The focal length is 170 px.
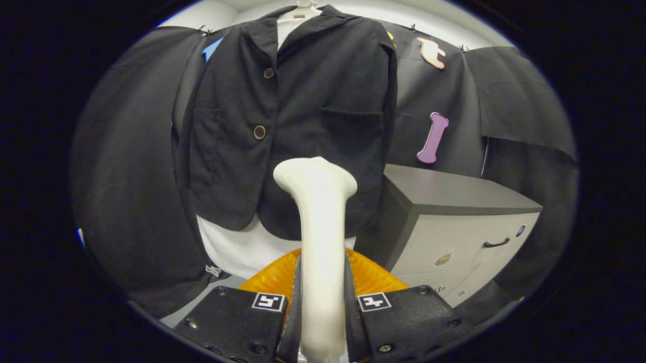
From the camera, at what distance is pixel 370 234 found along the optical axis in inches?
12.61

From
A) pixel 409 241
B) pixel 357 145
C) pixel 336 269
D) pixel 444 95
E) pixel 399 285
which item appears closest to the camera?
pixel 399 285

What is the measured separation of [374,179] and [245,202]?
8.70 inches

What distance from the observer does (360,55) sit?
0.22 m

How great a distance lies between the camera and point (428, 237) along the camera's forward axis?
8.07 inches

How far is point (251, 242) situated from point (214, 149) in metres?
0.20

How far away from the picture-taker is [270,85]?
23.3 cm

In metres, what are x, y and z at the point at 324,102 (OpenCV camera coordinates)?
(0.002, -0.141, 0.242)

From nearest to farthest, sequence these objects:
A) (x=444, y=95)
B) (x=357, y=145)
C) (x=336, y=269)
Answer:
1. (x=336, y=269)
2. (x=357, y=145)
3. (x=444, y=95)

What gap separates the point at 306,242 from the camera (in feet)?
0.39

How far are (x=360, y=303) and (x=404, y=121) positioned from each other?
0.76 meters

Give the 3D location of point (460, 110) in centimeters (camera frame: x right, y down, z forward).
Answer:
(69.5, -41.4, 58.1)

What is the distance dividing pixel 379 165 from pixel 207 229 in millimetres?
366

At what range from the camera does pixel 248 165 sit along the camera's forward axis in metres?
0.26

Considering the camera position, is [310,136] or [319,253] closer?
[319,253]

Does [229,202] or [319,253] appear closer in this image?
[319,253]

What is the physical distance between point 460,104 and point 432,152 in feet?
1.23

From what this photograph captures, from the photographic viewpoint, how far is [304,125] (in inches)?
9.85

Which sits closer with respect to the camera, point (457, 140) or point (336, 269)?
point (336, 269)

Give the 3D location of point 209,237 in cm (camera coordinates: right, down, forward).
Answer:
(-23.8, 13.4, 28.4)

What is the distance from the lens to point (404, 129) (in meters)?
0.65

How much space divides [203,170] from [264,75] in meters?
0.22

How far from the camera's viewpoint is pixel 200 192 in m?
0.27
